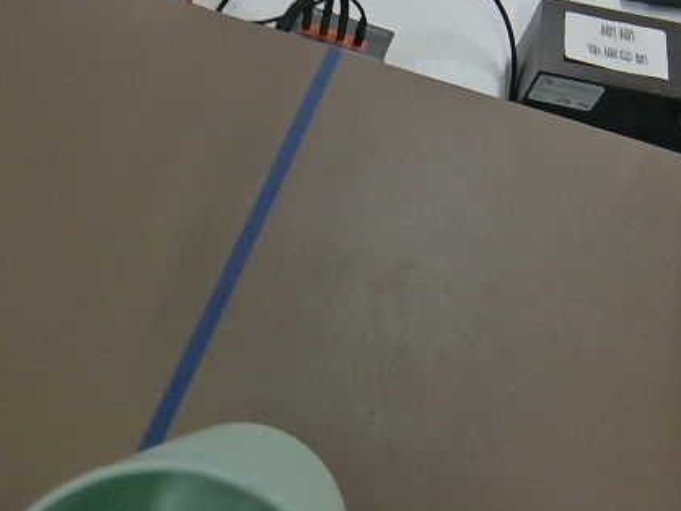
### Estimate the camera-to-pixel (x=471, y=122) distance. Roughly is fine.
0.46 m.

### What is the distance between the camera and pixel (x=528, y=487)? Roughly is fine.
0.39 m.

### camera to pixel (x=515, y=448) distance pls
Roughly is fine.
0.39 m.

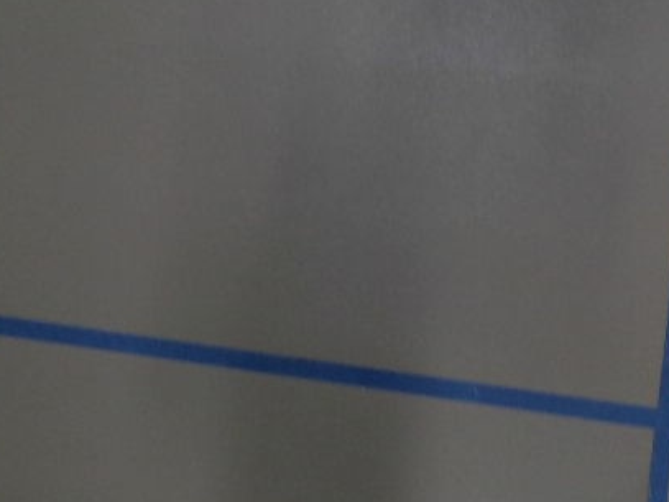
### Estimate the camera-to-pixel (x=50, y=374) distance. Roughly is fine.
0.40 m.

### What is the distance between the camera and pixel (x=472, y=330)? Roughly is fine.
0.38 m.

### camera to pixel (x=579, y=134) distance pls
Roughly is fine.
0.38 m.

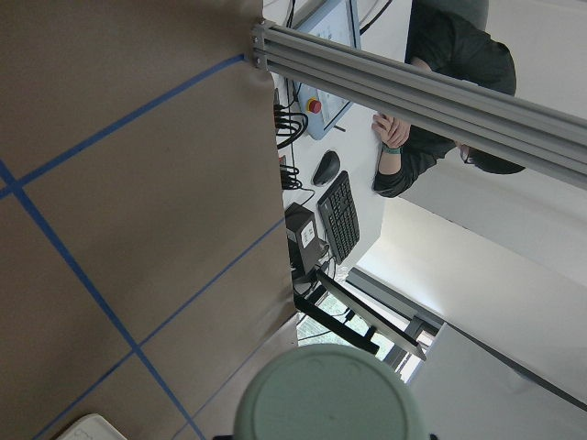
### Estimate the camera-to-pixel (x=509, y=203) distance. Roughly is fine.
2.38 m.

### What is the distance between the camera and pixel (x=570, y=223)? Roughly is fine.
2.25 m.

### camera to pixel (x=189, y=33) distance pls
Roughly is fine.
0.54 m.

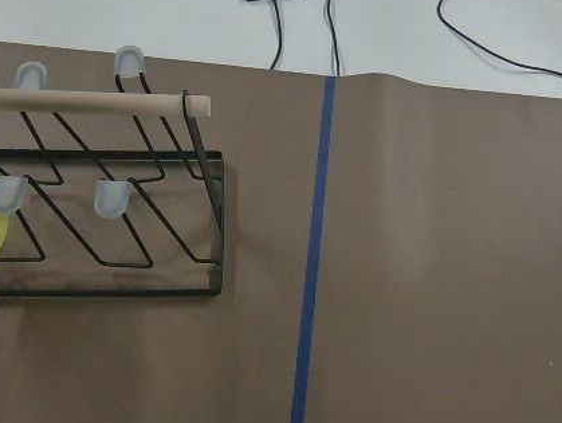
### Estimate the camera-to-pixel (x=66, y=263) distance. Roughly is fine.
0.54 m.

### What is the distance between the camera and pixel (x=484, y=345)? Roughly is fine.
0.50 m.

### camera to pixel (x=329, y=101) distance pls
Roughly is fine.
0.61 m.

